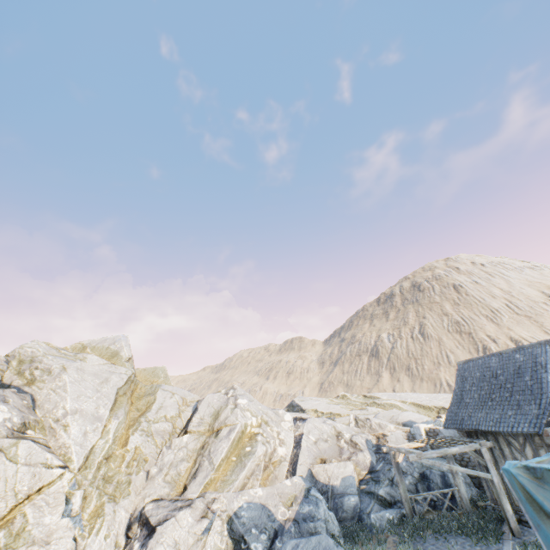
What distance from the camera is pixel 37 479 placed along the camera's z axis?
12.0 meters

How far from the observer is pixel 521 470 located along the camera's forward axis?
7.36 metres

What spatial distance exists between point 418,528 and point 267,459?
25.3 feet

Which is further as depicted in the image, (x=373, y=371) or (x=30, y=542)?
(x=373, y=371)

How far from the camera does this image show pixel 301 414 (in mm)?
28125

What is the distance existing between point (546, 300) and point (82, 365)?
9049 cm

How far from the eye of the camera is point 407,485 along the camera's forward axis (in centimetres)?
1470

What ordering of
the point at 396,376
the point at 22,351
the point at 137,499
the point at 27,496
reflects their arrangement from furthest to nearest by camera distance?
the point at 396,376 > the point at 22,351 > the point at 137,499 > the point at 27,496

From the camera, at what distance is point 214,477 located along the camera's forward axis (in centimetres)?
1405

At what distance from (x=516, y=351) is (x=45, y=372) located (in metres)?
25.3

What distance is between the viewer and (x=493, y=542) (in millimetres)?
9906

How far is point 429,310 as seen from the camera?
79875 millimetres

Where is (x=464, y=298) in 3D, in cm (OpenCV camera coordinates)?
(5263, 656, 7638)

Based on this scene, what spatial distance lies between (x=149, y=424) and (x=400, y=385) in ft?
194

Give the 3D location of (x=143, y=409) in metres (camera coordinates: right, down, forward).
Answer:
(-9.03, 9.21, 18.83)

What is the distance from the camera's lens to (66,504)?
11.9m

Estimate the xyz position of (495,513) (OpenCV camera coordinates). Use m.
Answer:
(9.32, 10.08, 11.62)

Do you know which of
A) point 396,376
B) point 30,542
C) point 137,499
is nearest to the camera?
point 30,542

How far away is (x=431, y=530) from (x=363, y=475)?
529 cm

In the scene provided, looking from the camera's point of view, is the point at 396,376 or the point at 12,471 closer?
the point at 12,471

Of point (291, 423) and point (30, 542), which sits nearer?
point (30, 542)

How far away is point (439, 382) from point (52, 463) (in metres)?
63.0

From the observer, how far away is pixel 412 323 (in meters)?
79.2
